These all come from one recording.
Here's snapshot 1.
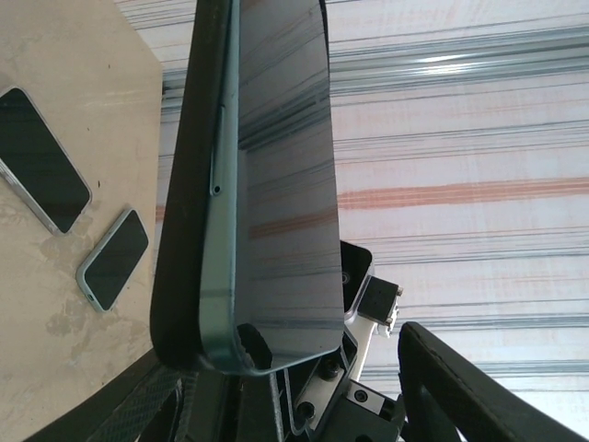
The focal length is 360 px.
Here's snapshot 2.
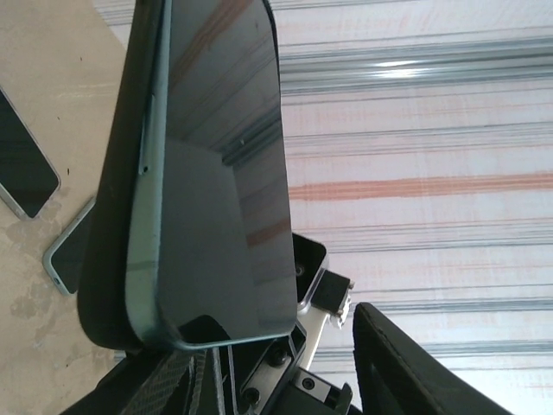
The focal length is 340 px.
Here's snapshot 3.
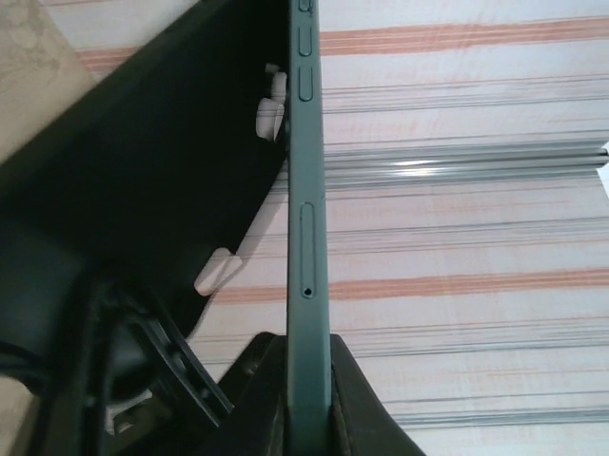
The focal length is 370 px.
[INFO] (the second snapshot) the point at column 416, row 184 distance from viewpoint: 0.657 metres
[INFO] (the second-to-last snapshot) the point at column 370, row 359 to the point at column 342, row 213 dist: 0.577 metres
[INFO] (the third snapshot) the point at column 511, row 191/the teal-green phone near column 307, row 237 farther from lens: the point at column 511, row 191
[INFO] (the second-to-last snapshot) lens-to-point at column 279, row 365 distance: 0.151 metres
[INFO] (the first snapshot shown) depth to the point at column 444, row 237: 0.631 metres
